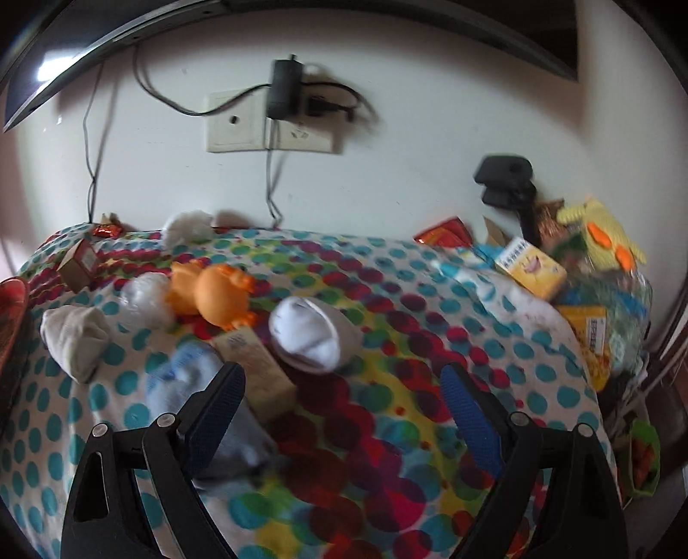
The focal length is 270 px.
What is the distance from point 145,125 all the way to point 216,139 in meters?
0.135

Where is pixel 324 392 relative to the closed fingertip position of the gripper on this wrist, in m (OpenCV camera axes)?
(-0.014, 0.034, 0.047)

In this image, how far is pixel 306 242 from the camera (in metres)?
0.344

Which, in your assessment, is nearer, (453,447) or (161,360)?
(453,447)

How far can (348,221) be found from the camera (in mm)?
368

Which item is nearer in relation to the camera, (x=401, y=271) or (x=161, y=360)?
(x=161, y=360)

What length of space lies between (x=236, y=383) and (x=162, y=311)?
0.438 ft

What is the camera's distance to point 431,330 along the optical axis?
0.235 meters

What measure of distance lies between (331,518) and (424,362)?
0.459 ft

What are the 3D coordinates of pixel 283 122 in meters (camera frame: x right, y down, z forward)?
(-0.074, -0.209, 0.272)

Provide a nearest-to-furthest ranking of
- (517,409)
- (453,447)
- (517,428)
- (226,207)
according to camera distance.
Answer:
(517,428) → (453,447) → (517,409) → (226,207)

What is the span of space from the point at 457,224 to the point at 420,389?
26.7 cm

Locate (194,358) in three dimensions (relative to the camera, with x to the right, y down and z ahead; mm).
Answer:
(-92, 41, 142)

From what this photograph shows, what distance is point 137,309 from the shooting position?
0.561ft

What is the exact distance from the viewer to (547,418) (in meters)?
0.155

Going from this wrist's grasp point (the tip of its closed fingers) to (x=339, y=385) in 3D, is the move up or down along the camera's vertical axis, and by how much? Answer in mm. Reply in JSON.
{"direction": "down", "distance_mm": 30}

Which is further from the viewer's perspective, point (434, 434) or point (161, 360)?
point (161, 360)

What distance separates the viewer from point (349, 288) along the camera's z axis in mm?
274

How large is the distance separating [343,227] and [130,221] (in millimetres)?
371

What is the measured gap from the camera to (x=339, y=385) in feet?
0.594

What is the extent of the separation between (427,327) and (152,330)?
0.835 feet

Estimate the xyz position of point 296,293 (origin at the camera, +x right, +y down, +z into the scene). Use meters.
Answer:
(-0.047, 0.001, 0.260)

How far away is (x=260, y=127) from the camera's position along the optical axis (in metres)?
0.273

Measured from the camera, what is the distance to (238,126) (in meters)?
0.270

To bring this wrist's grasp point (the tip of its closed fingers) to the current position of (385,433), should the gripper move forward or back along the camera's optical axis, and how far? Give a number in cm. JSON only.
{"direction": "forward", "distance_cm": 2.2}

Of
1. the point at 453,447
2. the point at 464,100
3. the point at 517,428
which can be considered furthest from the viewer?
the point at 464,100

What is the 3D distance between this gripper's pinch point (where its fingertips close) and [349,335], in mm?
54
